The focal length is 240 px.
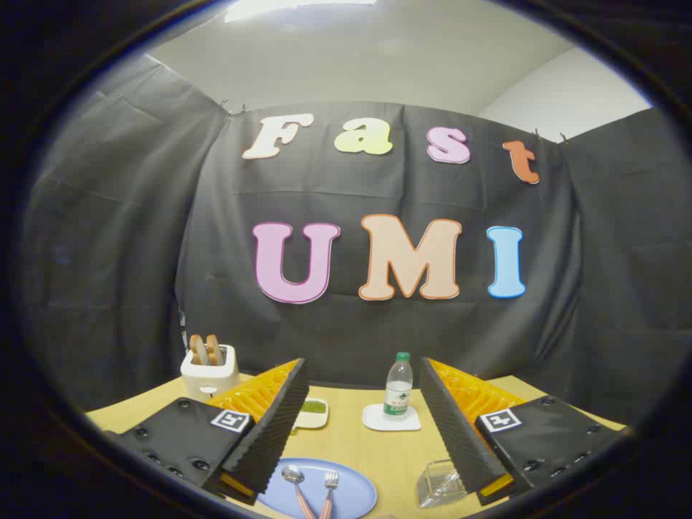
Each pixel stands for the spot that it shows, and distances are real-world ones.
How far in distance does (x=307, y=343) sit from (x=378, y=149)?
32.92 inches

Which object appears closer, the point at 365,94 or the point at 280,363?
the point at 280,363

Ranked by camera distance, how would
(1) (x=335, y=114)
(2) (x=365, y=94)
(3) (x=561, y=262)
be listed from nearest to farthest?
1. (3) (x=561, y=262)
2. (1) (x=335, y=114)
3. (2) (x=365, y=94)

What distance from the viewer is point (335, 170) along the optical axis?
0.80m

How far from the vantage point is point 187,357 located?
1.415ft

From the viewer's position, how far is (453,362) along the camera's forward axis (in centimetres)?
67.3

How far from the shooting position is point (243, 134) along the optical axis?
34.46 inches

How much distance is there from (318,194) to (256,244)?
0.29 metres

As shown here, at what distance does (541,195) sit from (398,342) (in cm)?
90.8

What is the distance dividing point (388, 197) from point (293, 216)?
33.1 cm

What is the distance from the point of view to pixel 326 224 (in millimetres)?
773

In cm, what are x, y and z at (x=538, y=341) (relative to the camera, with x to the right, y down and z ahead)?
(72.9, 35.8, 62.9)

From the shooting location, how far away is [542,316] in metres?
0.64

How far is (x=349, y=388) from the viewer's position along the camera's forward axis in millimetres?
676

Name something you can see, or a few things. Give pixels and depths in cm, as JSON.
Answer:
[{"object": "bench", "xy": [344, 437], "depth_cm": 38.3}, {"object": "white coaster", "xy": [393, 418], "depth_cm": 43.5}]

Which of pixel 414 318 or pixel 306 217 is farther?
pixel 306 217

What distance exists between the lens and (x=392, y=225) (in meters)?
0.75

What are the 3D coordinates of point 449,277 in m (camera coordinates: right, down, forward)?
(0.333, 0.064, 0.711)
